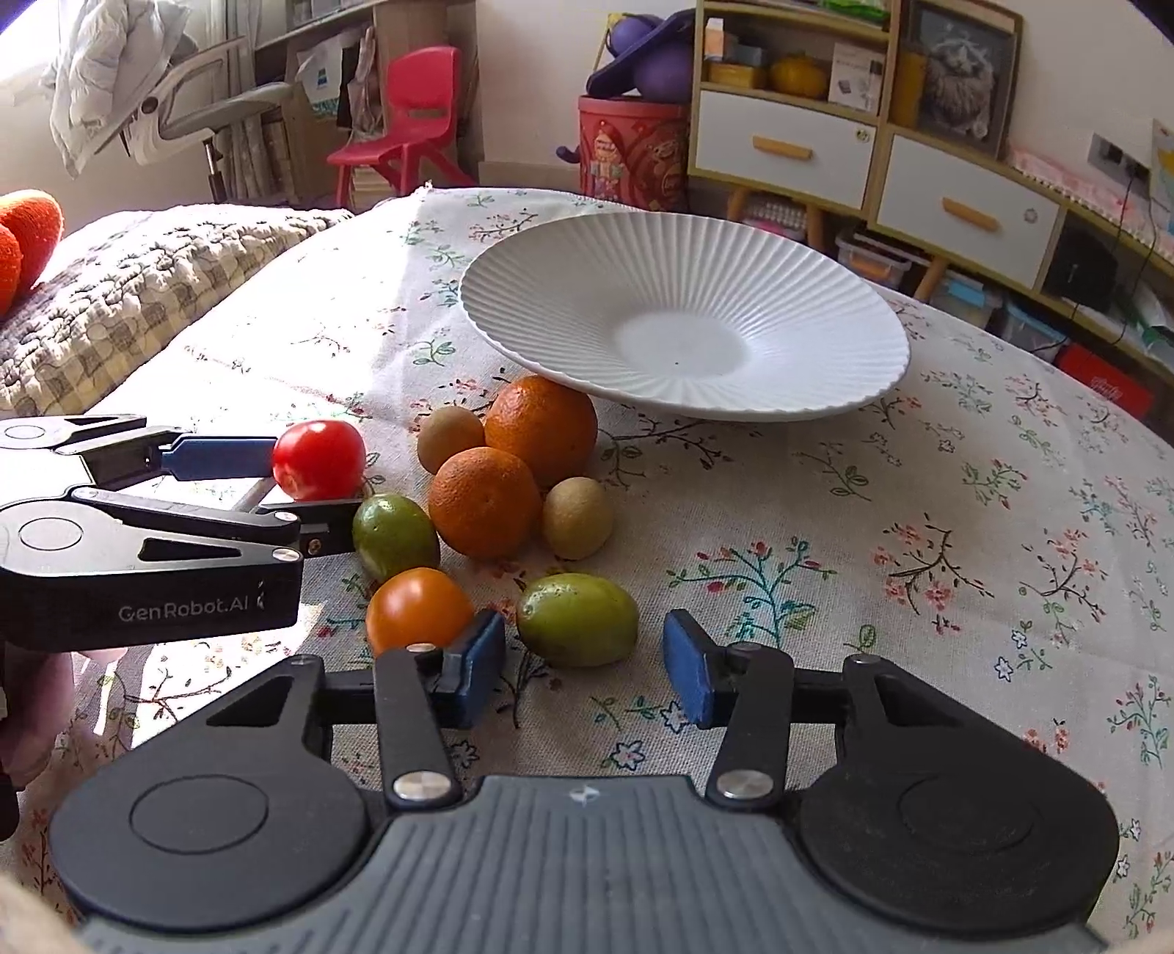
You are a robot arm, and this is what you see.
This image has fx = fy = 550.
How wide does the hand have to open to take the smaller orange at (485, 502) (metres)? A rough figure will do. 0.04 m
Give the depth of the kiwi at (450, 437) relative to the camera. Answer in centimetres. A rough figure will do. 19 cm
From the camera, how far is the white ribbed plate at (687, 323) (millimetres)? 274 mm
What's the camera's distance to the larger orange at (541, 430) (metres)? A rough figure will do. 0.18 m
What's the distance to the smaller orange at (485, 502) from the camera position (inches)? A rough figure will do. 7 in
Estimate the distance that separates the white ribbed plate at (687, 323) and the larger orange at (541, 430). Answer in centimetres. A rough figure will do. 13 cm
